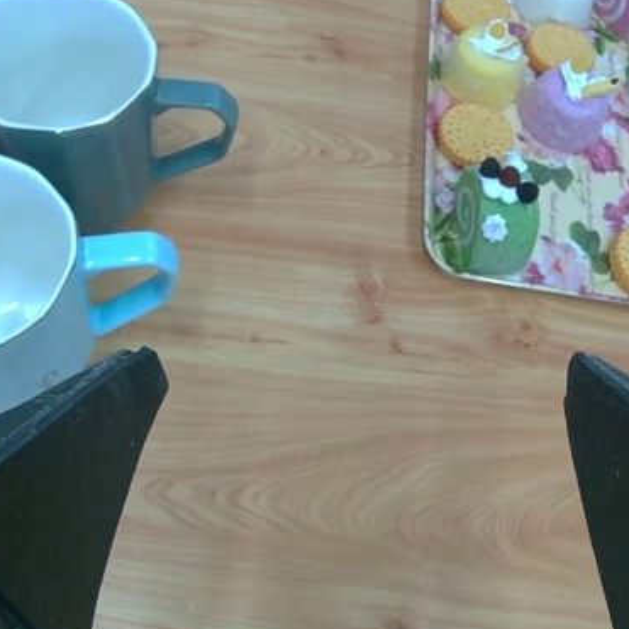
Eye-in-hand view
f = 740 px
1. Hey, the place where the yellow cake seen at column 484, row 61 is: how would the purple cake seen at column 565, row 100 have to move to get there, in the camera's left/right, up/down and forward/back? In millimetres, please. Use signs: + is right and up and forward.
(-50, 26, 5)
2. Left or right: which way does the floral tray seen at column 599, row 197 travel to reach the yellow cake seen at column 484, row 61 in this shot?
left
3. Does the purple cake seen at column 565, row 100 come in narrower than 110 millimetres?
Yes.
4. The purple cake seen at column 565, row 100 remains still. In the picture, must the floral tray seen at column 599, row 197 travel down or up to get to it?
up
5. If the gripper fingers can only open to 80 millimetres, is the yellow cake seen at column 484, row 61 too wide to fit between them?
No.
